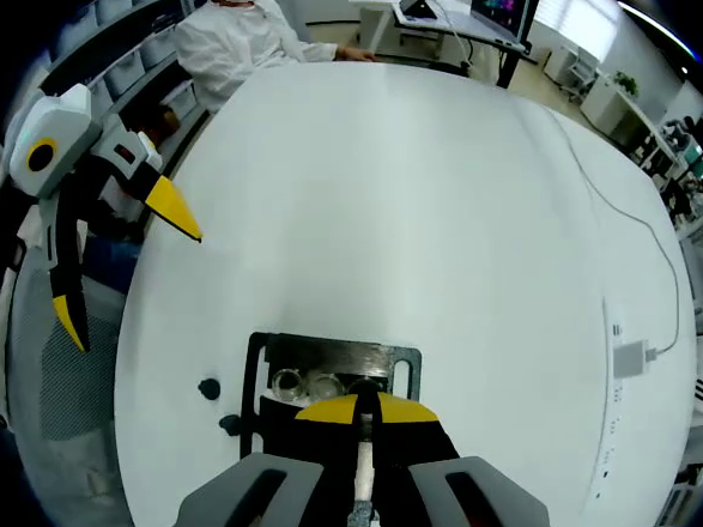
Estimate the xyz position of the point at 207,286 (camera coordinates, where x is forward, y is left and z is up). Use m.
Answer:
(0.213, 0.137, -0.021)

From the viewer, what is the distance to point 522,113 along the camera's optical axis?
0.34 meters

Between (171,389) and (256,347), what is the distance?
10.7 centimetres

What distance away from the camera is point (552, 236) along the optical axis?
231 mm

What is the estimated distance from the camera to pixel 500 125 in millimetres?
310

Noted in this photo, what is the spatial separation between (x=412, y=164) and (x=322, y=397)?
0.25 m

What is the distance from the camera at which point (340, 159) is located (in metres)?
0.27

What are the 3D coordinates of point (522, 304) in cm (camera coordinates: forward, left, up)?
(20.1, -16.3, -3.8)

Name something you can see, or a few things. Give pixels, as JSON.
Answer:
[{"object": "white coat", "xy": [246, 43]}]

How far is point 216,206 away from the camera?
9.85 inches

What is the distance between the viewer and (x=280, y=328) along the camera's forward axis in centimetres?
19.8

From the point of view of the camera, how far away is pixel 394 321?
0.20 meters

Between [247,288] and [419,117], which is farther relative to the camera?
[419,117]

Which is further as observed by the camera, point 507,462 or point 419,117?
point 419,117

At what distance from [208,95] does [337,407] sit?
885 mm

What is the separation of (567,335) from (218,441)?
35.1cm

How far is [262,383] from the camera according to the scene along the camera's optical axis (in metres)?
0.18

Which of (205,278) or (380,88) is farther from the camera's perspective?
(380,88)
